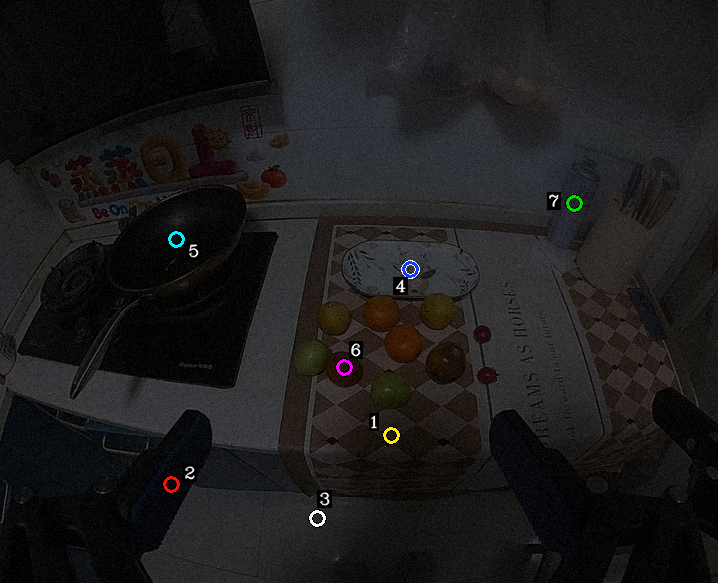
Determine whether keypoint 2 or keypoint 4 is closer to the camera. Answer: keypoint 2
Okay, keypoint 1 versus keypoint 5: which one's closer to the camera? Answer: keypoint 1
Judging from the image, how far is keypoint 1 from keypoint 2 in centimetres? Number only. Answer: 43.6
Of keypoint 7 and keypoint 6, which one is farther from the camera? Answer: keypoint 7
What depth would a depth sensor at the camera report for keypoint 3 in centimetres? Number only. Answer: 98.7
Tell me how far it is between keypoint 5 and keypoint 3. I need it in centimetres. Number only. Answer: 100.3
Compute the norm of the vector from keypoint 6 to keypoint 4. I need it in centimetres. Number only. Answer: 27.5
